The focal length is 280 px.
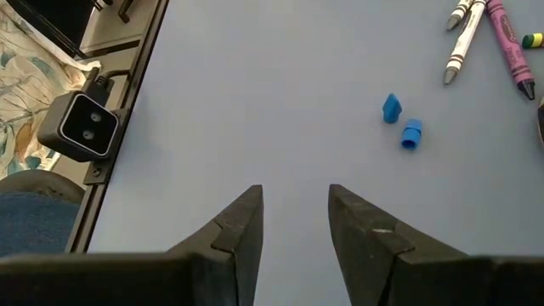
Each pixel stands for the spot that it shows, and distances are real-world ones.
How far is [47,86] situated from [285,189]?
1985 mm

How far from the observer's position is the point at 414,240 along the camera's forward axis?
6.4 centimetres

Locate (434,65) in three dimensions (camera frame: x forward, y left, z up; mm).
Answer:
(208, -123, 66)

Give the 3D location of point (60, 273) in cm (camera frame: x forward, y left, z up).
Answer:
(3.5, 2.7, -1.6)

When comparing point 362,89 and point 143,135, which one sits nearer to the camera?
point 362,89

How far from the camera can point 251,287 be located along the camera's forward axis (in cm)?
7.9

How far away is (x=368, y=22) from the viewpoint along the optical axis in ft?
0.812

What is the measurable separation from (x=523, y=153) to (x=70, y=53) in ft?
7.449

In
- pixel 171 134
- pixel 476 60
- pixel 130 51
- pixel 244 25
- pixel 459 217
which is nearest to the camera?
pixel 459 217

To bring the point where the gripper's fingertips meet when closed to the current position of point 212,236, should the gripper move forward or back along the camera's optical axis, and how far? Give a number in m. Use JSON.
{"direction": "back", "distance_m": 0.044}

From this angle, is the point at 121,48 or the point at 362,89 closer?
the point at 362,89

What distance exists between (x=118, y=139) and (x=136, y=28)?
2.029 m

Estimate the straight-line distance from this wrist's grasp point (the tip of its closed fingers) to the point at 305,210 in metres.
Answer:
0.081

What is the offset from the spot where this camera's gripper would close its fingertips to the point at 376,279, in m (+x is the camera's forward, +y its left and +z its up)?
(-0.039, -0.016, -0.014)

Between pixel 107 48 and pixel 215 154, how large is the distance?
212.6cm

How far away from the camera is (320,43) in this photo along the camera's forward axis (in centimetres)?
25.3

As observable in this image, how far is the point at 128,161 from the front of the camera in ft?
0.838

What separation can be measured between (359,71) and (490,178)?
0.385 ft

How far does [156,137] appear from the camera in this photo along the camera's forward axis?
259 mm

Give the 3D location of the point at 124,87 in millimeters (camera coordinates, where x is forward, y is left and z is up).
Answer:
(293, 156, 68)

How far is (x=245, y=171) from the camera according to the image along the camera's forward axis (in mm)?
214

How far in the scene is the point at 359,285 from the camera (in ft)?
0.259

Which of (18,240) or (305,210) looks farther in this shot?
(18,240)

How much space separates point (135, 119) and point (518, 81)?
0.315 m

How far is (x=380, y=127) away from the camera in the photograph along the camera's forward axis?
0.648ft

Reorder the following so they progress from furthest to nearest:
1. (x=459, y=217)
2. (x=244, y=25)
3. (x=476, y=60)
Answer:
1. (x=244, y=25)
2. (x=476, y=60)
3. (x=459, y=217)

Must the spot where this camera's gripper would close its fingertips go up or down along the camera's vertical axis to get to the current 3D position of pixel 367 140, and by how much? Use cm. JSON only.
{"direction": "up", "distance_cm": 2.7}
